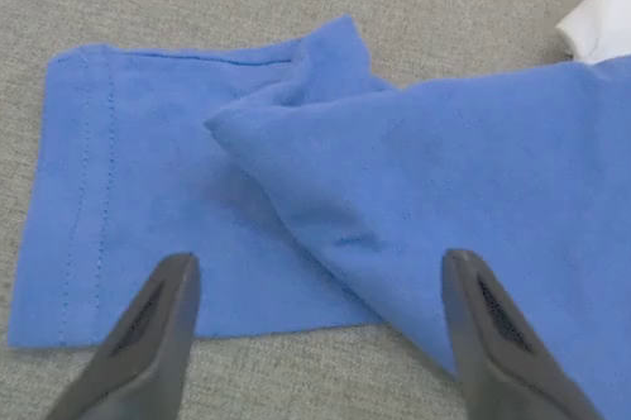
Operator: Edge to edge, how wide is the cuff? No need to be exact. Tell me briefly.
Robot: About 0.02 m across.
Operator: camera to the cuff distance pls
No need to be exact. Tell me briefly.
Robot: Estimated at 0.17 m.
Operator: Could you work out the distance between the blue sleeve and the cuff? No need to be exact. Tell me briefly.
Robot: Roughly 0.12 m in a straight line.
